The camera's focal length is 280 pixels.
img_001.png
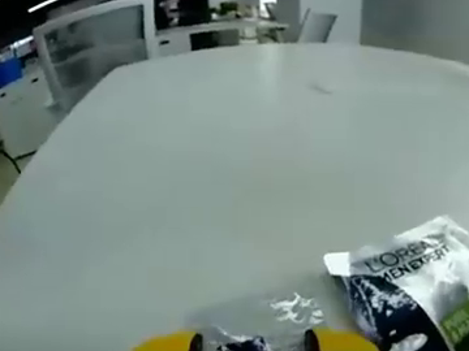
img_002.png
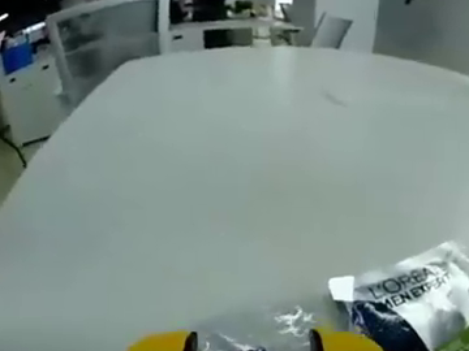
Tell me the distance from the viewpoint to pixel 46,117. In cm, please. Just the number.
203
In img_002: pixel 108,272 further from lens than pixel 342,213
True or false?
false
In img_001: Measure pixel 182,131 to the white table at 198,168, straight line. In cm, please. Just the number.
8
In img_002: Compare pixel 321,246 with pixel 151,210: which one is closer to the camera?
pixel 321,246
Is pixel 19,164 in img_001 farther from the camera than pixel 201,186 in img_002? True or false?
true
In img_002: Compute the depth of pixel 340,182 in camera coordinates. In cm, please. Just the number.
22
